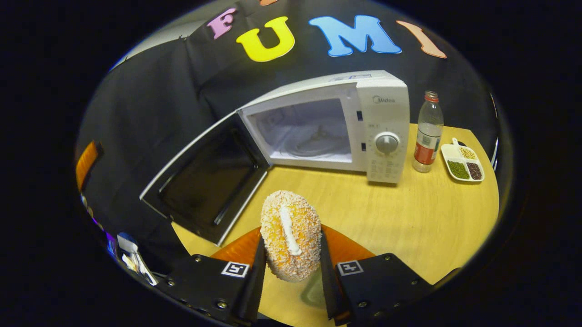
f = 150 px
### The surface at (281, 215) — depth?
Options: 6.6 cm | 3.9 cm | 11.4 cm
11.4 cm

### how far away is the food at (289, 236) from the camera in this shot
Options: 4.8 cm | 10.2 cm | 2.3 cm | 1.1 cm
10.2 cm

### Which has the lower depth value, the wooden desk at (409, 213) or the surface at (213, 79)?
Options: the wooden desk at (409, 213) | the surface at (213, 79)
the wooden desk at (409, 213)

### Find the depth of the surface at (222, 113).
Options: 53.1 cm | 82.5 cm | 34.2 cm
82.5 cm

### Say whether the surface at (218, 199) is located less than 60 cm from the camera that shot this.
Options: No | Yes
Yes

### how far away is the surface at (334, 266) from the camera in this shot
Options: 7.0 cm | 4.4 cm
7.0 cm

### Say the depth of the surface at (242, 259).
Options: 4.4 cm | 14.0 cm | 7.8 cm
7.8 cm

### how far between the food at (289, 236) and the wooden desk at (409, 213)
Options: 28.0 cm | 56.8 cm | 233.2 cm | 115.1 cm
28.0 cm

